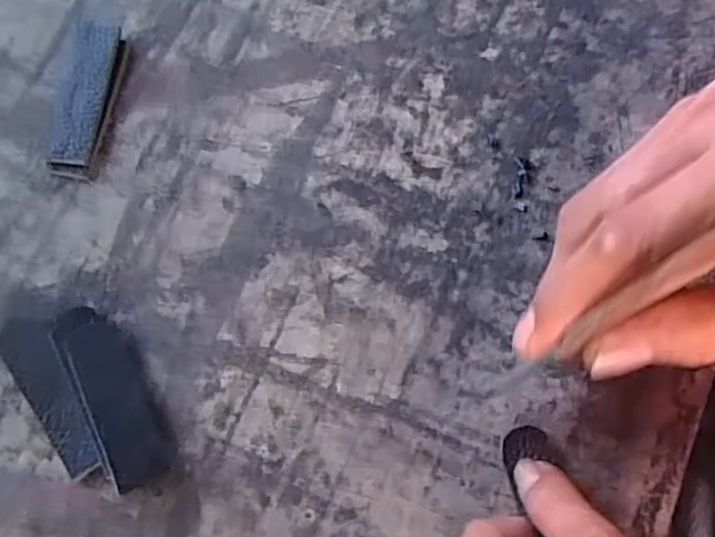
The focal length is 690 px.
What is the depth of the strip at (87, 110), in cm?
26.9
